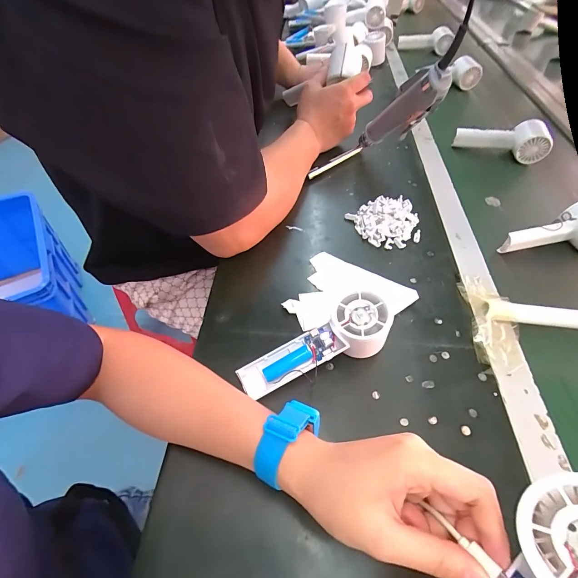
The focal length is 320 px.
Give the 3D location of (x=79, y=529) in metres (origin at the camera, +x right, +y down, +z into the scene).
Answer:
(-0.234, 0.267, 0.360)

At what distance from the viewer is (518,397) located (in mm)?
308

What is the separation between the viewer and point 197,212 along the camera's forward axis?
327 millimetres

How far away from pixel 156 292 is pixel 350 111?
458 mm

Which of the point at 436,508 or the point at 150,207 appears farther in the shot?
the point at 150,207

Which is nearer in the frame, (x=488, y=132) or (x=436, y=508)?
(x=436, y=508)

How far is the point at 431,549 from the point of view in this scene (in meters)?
0.17

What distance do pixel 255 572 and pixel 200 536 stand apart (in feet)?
0.16

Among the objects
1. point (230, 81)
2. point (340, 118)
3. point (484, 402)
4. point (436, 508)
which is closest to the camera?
point (436, 508)

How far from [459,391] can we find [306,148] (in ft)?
1.27

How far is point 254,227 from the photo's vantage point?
369mm

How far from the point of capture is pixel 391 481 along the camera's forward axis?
0.18 meters

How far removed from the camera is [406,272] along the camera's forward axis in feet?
1.34

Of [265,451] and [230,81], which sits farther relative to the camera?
[230,81]

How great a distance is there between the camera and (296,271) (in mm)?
403

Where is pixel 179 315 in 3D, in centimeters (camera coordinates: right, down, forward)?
(-21.0, 5.1, 61.8)

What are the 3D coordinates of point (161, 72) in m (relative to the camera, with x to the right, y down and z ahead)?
(-0.092, -0.157, 0.235)

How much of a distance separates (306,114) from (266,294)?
335 millimetres

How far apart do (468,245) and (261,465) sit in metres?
0.39

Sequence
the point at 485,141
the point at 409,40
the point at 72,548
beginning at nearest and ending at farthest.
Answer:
the point at 72,548
the point at 485,141
the point at 409,40

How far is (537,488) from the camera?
0.526ft

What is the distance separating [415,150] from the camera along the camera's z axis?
24.14 inches

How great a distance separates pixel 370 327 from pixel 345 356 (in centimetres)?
4.9
